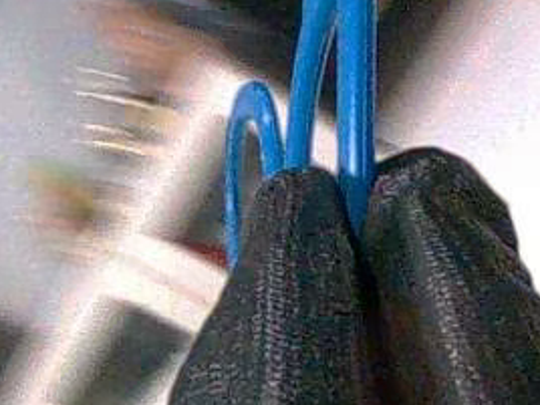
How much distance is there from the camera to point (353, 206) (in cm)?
8.9

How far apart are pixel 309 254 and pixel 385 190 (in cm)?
1.5

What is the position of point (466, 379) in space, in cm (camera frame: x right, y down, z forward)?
(1.5, 1.4, 6.4)

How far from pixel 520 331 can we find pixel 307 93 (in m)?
0.067

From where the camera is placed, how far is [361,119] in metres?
0.095

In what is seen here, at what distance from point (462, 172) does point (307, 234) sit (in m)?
0.020

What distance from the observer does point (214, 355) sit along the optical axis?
0.226 feet

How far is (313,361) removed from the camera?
0.064m

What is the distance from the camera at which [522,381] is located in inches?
2.46

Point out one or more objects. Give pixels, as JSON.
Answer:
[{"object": "thin blue wire hanger", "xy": [335, 3]}]

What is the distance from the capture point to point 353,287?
7.3cm

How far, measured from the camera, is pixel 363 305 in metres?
0.078

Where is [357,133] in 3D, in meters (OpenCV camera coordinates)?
(0.010, -0.008, 0.094)

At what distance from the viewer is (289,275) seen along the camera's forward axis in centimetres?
7.2
